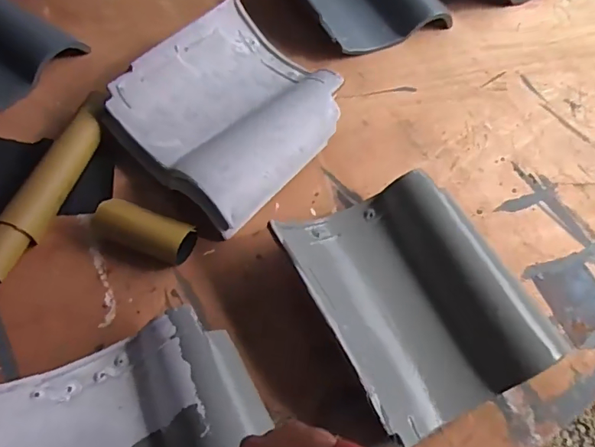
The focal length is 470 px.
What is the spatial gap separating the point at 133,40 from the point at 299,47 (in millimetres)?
349

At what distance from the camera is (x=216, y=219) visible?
688 millimetres

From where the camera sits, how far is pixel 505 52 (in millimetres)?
1019

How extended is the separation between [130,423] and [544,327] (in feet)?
1.810

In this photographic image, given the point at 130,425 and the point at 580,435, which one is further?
the point at 580,435

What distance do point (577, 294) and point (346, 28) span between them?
0.625 m

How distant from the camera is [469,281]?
0.647 m

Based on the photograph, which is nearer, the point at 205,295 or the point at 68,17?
the point at 205,295

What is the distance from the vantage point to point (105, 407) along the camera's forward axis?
0.557 m

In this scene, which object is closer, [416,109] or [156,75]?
[156,75]

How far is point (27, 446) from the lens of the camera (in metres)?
0.500

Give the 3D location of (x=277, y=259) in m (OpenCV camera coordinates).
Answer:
(-0.031, 0.054, 0.711)

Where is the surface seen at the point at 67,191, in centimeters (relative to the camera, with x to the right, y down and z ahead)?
(-35.3, -4.9, 69.8)

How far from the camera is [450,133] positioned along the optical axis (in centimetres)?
88.6

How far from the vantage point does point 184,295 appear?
0.659 meters

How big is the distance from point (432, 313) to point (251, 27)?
0.595 meters

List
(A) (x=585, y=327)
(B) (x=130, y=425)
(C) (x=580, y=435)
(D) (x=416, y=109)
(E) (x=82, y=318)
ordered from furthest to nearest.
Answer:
(C) (x=580, y=435), (D) (x=416, y=109), (A) (x=585, y=327), (E) (x=82, y=318), (B) (x=130, y=425)

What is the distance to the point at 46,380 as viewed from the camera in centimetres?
54.5

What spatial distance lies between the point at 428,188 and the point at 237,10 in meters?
0.477

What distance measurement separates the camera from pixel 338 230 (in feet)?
2.350

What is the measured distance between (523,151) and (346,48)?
0.384 m

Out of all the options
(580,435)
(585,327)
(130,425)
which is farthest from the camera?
(580,435)

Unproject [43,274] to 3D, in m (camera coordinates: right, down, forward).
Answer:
(-0.356, 0.071, 0.638)
